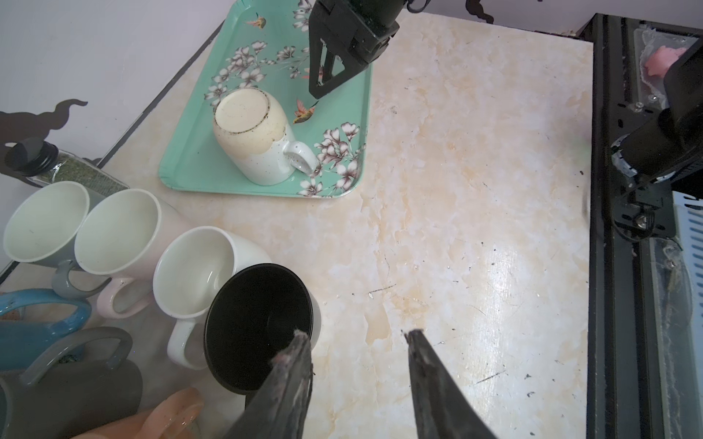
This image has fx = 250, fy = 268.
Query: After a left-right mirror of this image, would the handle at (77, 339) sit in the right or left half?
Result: right
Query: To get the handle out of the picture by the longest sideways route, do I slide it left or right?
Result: right
